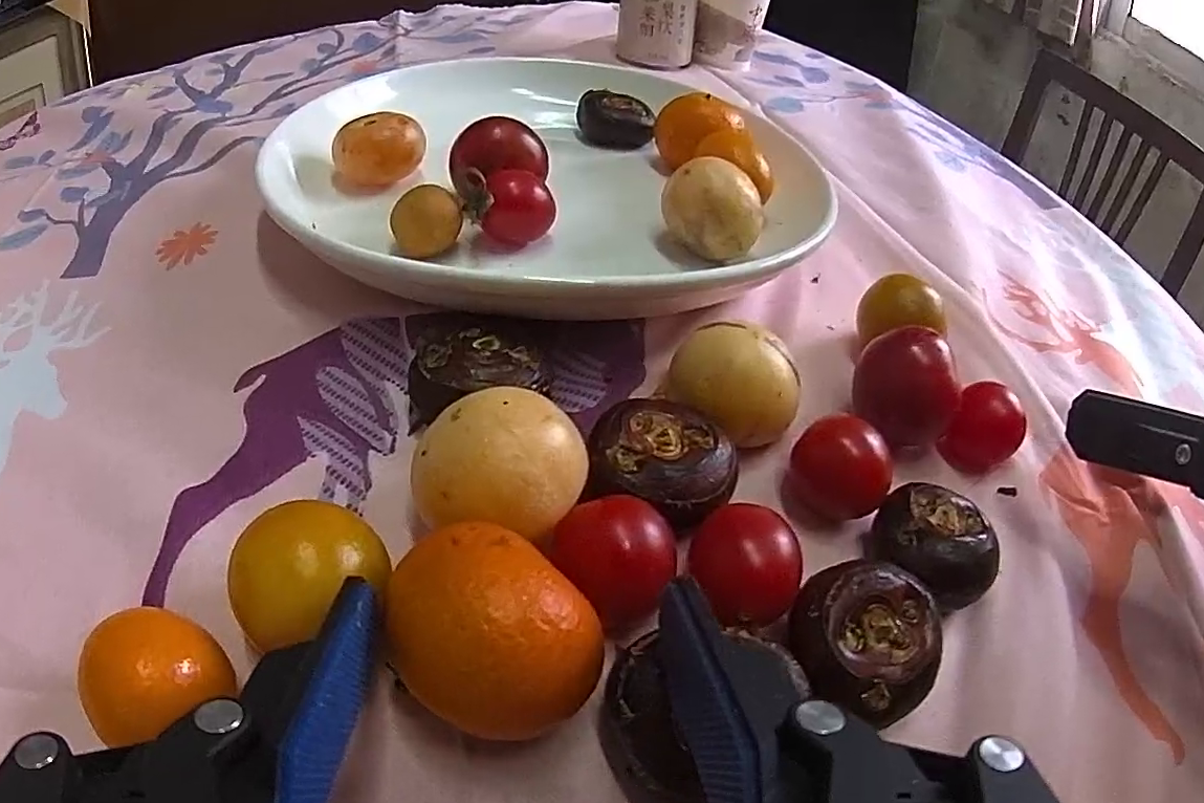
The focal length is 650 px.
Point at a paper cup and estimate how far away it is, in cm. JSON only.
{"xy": [734, 2], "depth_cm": 42.7}
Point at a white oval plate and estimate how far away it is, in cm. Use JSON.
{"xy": [606, 257], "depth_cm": 24.5}
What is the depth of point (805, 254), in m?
0.204
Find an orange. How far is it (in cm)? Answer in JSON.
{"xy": [495, 641], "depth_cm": 10.8}
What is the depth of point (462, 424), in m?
0.148
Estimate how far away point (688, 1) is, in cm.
42.6
